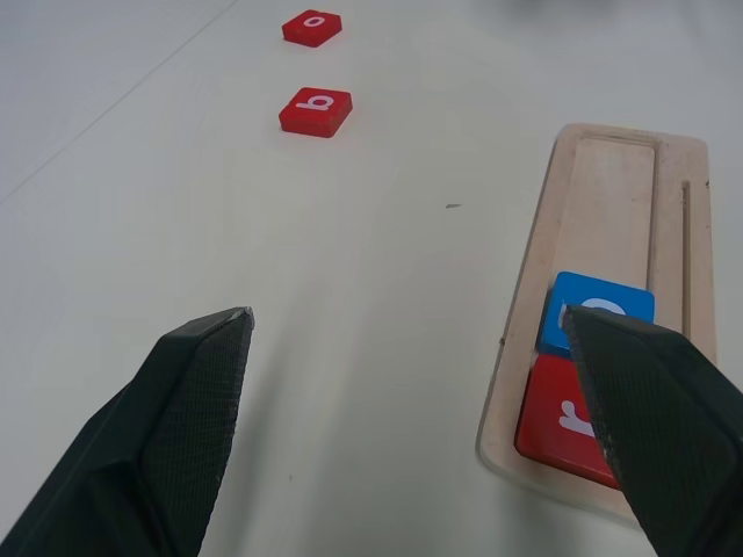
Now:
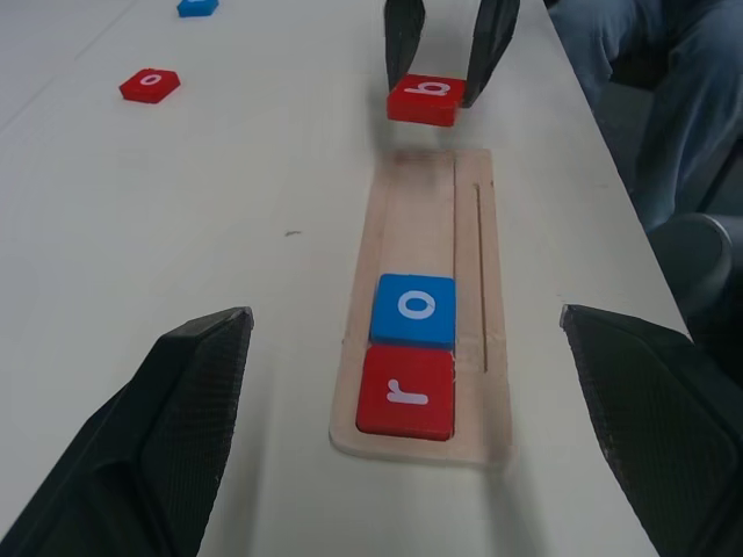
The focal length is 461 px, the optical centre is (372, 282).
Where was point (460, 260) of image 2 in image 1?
[659, 272]
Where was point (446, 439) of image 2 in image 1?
hidden
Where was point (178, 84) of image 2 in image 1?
[341, 28]
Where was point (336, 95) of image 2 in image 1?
[513, 57]
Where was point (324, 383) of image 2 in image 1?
[474, 384]
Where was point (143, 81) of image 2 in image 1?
[308, 22]
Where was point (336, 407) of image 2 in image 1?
[489, 417]
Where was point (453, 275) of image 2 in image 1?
[648, 288]
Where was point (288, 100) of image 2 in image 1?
[458, 56]
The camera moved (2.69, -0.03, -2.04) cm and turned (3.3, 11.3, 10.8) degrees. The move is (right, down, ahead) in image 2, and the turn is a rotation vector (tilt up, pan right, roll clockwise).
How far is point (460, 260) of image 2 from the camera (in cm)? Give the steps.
Match in image 1: (659, 272)
Lens distortion: small
With the camera's turn undone = (659, 272) rotated by (-3.3, -11.3, -10.8) degrees = (542, 258)
Disparity in x = 542 - 460 = 82 px
Pixels from centre = 542 - 372 = 170 px
Depth = (focal length × move right - pixels from centre × move ahead) / disparity = (461 × 2.69 - 170 × (-2.04)) / 82 = (1240.09 - (-346.8)) / 82 = 1586.89 / 82 = 19.4 cm
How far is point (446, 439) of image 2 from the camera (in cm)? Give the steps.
Match in image 1: hidden, so can't triangulate
Depth ≈ 14.3 cm
